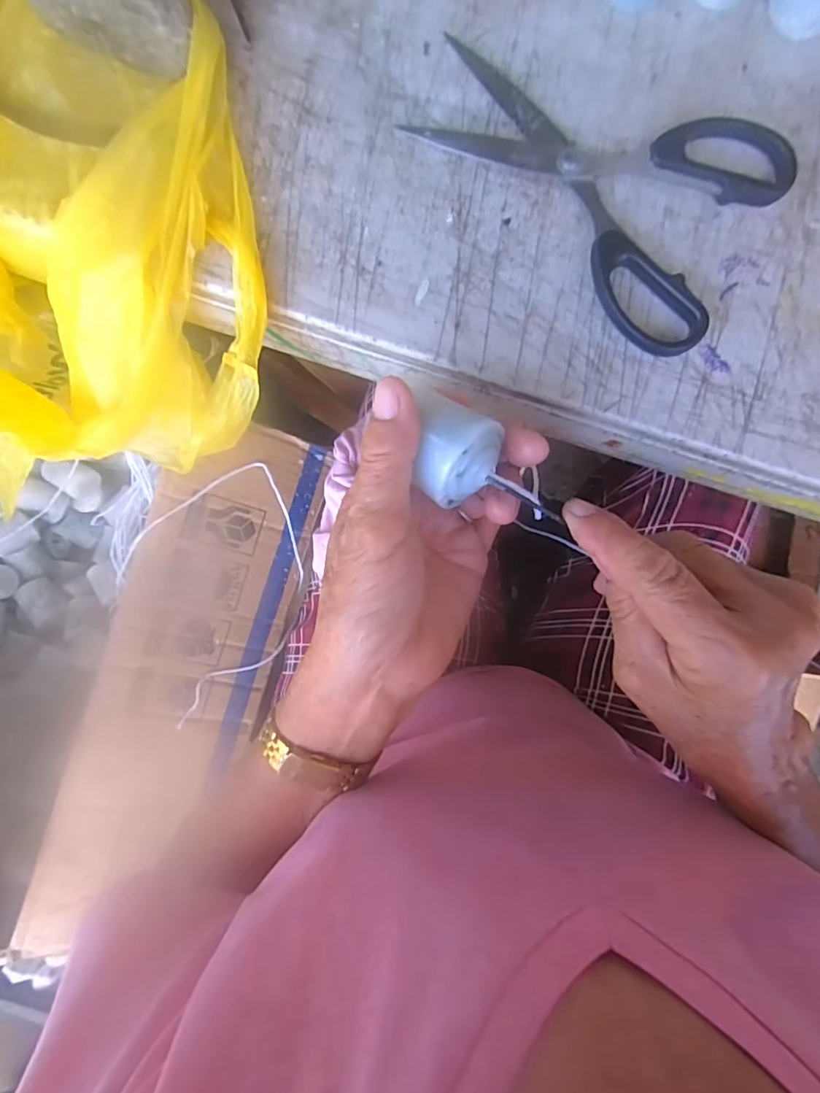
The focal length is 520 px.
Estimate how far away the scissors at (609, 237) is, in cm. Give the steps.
Opposite edges: (399, 129), (704, 307)
Real span parallel to the image plane: about 15.7 cm
Apparent span = sqrt((704 - 399)^2 + (307 - 129)^2) = 353 px
Distance from the camera = focal length * real span / apparent span = 520 * 15.7 / 353 = 23.1 cm
